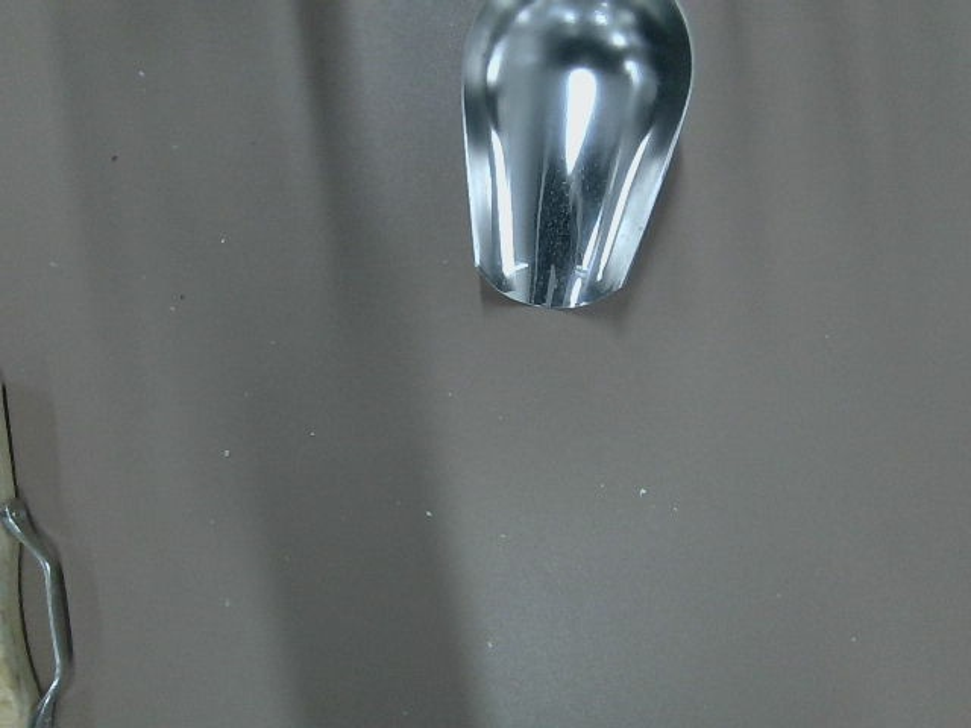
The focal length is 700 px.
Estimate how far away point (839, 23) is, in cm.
32.2
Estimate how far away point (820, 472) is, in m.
0.325
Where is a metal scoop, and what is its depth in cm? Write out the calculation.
Position in the image: (578, 84)
Edges: (466, 153), (671, 153)
Span in the image = 671 - 466 = 205 px
Actual span ~ 8.8 cm
Depth = focal length * actual span / span in the image = 700 * 8.8 / 205 = 30.0 cm
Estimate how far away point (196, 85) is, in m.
0.338
